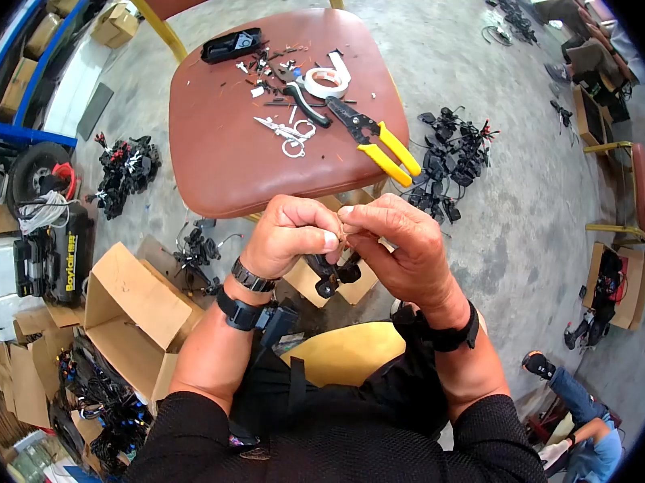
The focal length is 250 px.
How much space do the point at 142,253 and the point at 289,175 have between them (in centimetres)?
87.8

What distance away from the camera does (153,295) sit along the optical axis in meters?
0.591

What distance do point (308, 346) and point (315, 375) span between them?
7.3 cm

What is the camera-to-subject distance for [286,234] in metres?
0.225

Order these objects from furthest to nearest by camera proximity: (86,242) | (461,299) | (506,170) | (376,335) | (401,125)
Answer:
(86,242) > (506,170) > (376,335) > (401,125) > (461,299)

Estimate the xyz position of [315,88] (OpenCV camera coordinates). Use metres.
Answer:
(-0.008, -0.208, 0.291)

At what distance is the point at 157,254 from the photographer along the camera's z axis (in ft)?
2.722

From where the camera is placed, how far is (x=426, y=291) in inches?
8.63

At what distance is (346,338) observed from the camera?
1.809 feet

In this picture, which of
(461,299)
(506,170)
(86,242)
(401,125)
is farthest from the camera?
(86,242)

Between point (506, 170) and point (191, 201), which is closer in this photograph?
point (191, 201)

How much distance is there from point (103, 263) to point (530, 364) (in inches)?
71.06

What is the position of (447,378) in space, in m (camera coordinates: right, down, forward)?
(0.168, 0.179, 0.261)

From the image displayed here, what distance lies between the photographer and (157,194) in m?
0.813

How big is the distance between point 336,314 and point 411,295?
607mm

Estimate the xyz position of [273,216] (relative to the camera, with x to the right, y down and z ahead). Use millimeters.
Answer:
(-49, -25, 245)

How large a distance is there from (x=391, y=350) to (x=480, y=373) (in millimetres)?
300

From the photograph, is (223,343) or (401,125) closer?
(223,343)

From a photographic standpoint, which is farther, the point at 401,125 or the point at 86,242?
the point at 86,242

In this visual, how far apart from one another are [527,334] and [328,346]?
0.950m

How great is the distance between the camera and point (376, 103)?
1.042 ft

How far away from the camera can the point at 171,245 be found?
838mm

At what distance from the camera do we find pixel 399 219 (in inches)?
7.54
